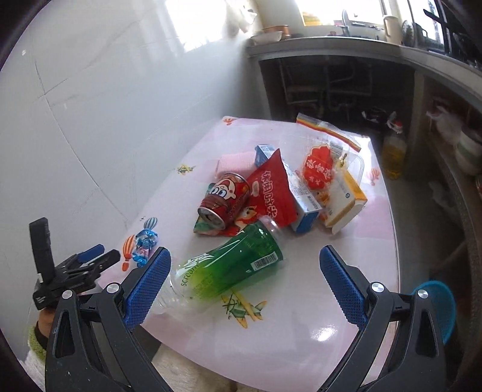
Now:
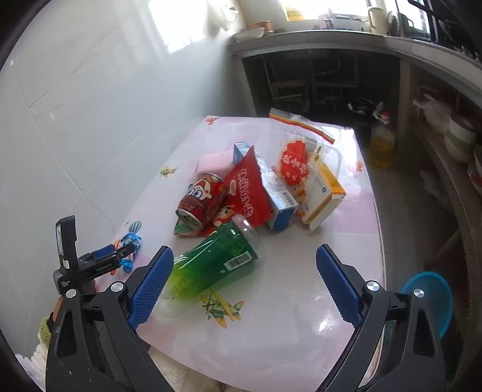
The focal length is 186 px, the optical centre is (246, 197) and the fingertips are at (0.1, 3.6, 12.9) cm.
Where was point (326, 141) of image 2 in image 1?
[352, 149]
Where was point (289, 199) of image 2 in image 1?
[314, 203]
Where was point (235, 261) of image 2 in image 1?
[262, 262]
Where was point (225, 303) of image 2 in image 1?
[247, 303]
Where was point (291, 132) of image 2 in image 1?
[317, 137]
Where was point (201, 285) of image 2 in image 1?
[225, 284]
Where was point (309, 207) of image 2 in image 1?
[332, 211]
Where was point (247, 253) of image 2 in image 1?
[274, 253]
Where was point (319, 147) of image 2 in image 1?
[345, 154]
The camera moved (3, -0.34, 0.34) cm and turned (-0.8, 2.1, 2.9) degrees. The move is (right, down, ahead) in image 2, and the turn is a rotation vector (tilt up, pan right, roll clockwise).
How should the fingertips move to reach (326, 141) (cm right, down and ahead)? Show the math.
Same point in image 1: (352, 149)
Lens distortion: too large to triangulate
Depth by eye: about 24.0 cm
Right of the camera: about 11.4 cm
Down from the camera: about -8.0 cm
Offset = (right, down, depth) - fingertips = (11.4, -8.0, 24.0) - (0.1, 3.6, 12.9) = (11.3, -11.6, 11.1) cm
Would closing now pinch that exact spot? no
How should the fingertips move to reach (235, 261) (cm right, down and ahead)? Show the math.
Same point in image 1: (262, 262)
Lens distortion: too large to triangulate
Depth by eye: about 23.1 cm
Right of the camera: about -1.5 cm
Down from the camera: about 8.3 cm
Offset = (right, down, depth) - fingertips = (-1.5, 8.3, 23.1) - (0.1, 3.6, 12.9) = (-1.6, 4.7, 10.2) cm
Would closing now pinch that exact spot? no
